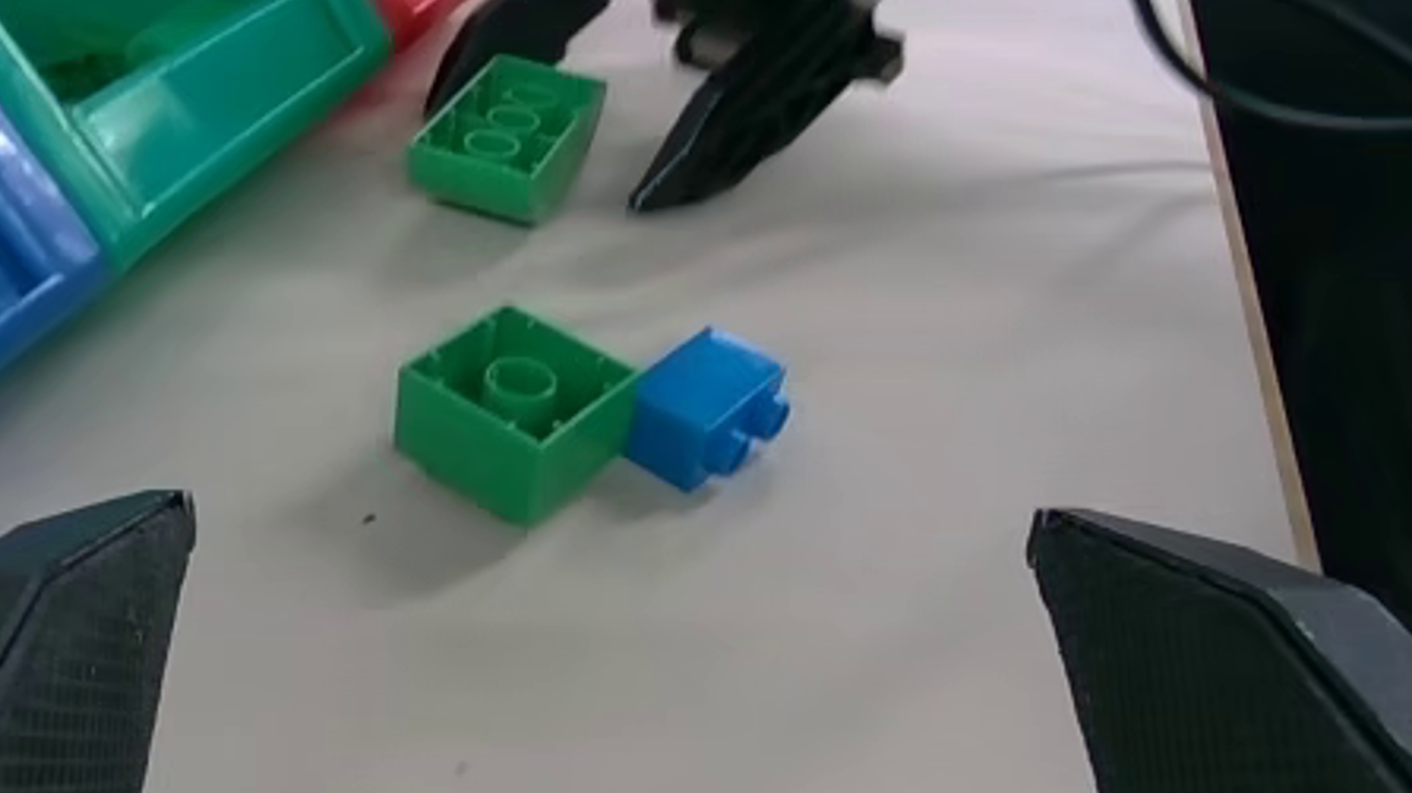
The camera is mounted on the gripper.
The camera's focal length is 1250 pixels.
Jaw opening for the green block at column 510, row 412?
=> around 40 millimetres
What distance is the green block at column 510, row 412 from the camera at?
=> around 222 millimetres
